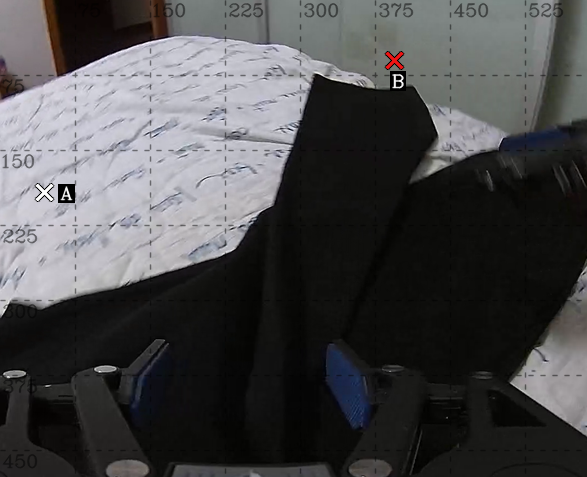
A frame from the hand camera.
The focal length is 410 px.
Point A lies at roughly 348 mm from the camera.
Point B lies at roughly 770 mm from the camera.
